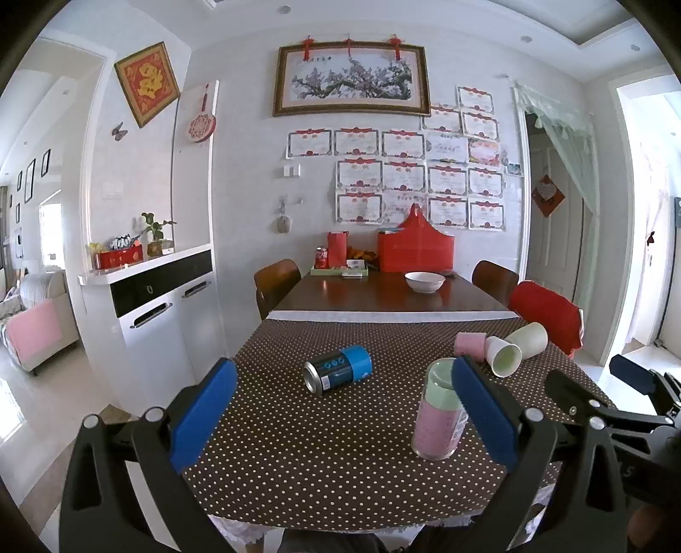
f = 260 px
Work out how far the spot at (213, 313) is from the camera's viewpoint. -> 1646 millimeters
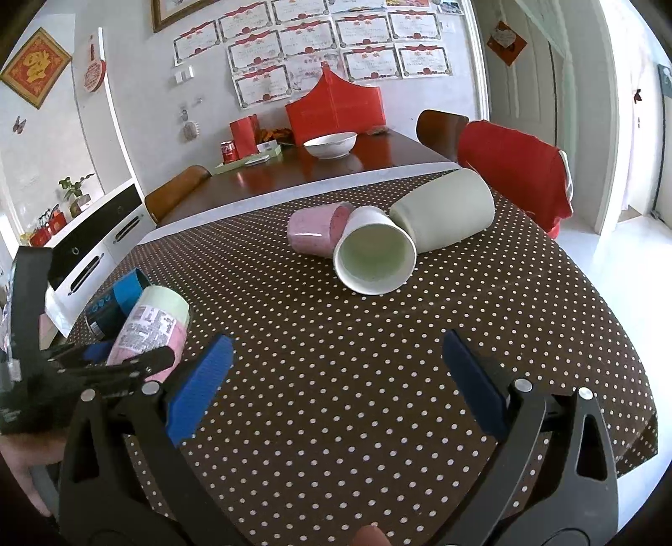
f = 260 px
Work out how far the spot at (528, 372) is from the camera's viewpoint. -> 145 millimeters
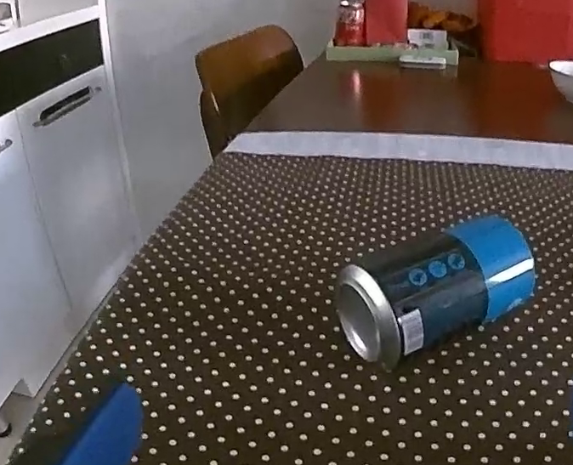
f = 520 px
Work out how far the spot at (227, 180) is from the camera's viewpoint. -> 558 millimeters
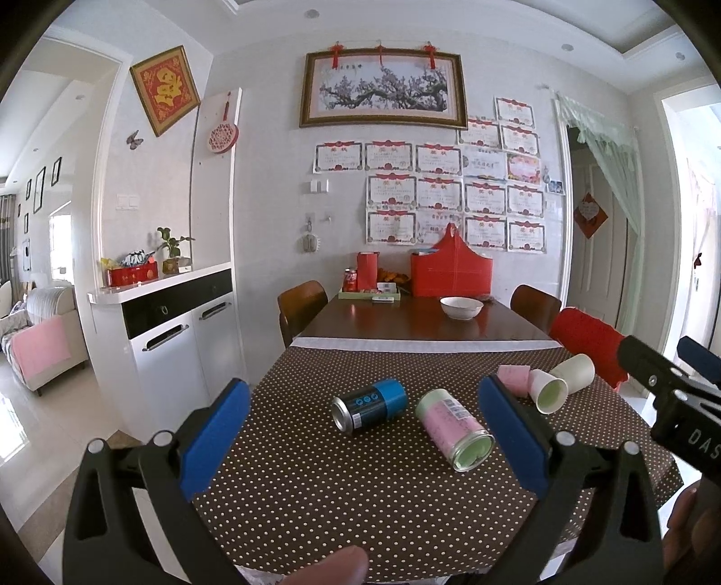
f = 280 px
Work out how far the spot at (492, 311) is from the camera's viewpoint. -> 1116 millimeters
